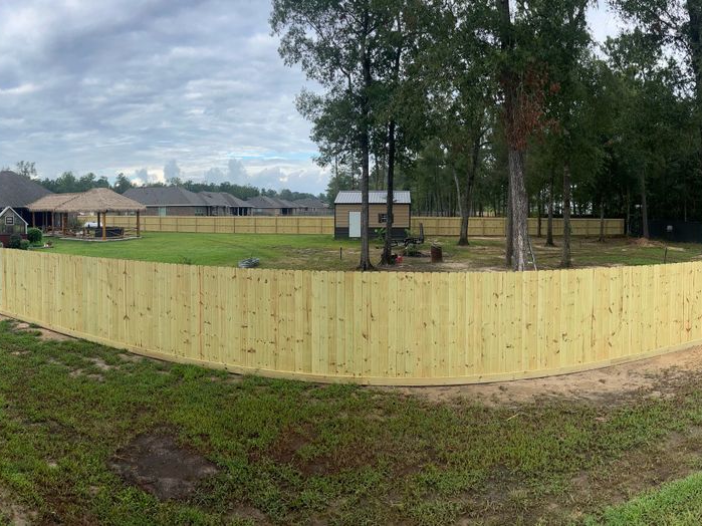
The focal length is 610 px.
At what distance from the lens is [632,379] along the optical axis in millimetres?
8457

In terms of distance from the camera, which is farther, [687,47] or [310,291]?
[687,47]

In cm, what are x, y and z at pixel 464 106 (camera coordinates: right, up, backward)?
(289, 396, -1540)

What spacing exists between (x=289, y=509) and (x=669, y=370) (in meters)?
6.57

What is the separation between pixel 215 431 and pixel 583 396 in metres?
4.61

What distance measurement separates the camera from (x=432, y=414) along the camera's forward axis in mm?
6919

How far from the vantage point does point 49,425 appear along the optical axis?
20.9ft

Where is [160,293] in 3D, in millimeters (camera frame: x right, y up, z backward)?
(-2844, -458, -9180)

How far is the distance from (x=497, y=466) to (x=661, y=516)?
1402 mm

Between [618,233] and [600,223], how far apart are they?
2304mm

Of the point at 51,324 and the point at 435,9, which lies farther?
the point at 435,9

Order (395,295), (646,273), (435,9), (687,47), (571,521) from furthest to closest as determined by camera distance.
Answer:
1. (687,47)
2. (435,9)
3. (646,273)
4. (395,295)
5. (571,521)

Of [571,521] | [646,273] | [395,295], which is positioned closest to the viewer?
[571,521]

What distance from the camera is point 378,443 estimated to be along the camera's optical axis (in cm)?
607

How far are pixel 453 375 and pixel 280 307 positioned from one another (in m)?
2.49

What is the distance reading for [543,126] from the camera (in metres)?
15.5

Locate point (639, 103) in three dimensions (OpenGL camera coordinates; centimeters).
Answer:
(1027, 566, -2149)

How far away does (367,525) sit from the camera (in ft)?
15.2

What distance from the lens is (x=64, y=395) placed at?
736cm

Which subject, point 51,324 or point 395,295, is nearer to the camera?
point 395,295

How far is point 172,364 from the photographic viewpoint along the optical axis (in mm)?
8854

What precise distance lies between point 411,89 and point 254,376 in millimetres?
10599

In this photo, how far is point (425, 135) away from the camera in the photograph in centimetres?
2256
